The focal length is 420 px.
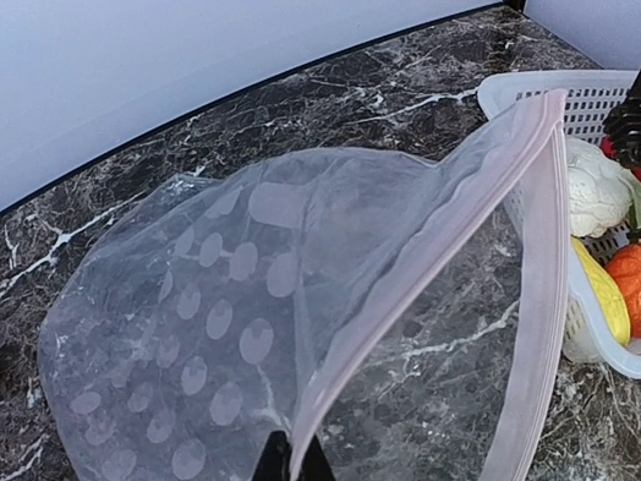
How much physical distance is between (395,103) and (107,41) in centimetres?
32.7

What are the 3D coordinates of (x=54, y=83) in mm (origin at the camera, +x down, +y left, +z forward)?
(-167, 282, 363)

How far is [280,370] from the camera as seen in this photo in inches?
12.19

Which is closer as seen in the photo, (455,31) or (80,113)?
(80,113)

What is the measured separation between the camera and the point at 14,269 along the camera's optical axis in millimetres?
359

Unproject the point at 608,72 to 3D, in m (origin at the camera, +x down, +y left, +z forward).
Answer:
(-0.161, -0.292, 0.329)

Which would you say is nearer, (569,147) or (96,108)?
(569,147)

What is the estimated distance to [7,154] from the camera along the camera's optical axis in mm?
382

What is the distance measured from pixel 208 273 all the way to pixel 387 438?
0.203m

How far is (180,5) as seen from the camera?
1.260 ft

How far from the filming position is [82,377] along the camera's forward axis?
29.8 cm

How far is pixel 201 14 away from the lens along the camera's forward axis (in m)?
0.404

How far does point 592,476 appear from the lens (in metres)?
0.243

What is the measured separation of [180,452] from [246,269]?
0.162 metres

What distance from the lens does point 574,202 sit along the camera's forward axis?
284 millimetres

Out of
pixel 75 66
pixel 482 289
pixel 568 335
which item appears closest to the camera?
pixel 568 335

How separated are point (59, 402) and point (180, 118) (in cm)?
35.3

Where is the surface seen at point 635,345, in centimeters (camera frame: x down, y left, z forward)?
(8.1, -24.1, 25.2)

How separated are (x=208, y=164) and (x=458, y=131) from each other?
0.271 meters

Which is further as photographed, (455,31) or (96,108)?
(455,31)

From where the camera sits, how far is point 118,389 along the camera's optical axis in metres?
0.294

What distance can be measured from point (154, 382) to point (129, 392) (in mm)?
23

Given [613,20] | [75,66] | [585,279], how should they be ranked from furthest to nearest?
[613,20]
[75,66]
[585,279]
